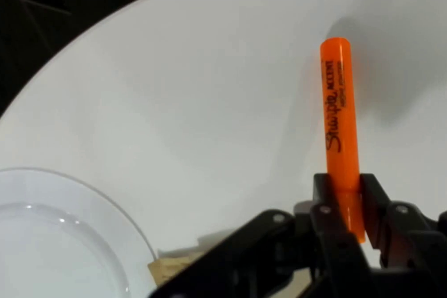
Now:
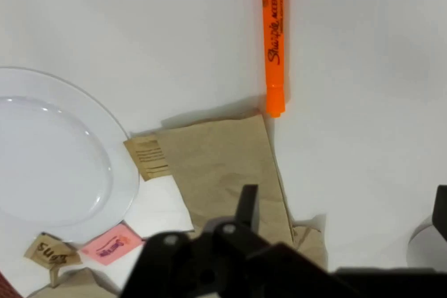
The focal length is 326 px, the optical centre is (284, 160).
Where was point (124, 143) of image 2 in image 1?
[149, 266]
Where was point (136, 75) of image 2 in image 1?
[172, 182]
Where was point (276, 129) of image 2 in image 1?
hidden
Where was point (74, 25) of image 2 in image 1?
[107, 124]
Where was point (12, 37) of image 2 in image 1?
[37, 137]
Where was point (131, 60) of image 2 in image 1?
[168, 164]
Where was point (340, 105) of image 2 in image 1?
hidden
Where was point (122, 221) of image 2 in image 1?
out of view
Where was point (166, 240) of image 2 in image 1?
on the gripper
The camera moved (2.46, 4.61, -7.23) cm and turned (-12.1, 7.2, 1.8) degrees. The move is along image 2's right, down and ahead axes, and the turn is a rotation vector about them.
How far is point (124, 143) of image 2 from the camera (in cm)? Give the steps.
Match in image 1: (149, 266)
Lens distortion: small
Corrected for the turn = (149, 266) rotated by (12.1, -7.2, -1.8) degrees = (108, 203)
Parallax in y = 203 - 143 = 60 px
Pixels from centre = 203 - 160 = 43 px
Depth = (focal length × move down - pixels from centre × move ahead) / parallax = (326 × 4.61 - 43 × (-7.23)) / 60 = (1502.86 - (-310.89)) / 60 = 1813.75 / 60 = 30.2 cm
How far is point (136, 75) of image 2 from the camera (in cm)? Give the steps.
Match in image 1: (172, 182)
Lens distortion: small
Corrected for the turn = (172, 182) rotated by (12.1, -7.2, -1.8) degrees = (122, 116)
Parallax in y = 116 - 75 = 41 px
Pixels from centre = 116 - 160 = -44 px
Depth = (focal length × move down - pixels from centre × move ahead) / parallax = (326 × 4.61 - (-44) × (-7.23)) / 41 = (1502.86 - 318.12) / 41 = 1184.74 / 41 = 28.9 cm
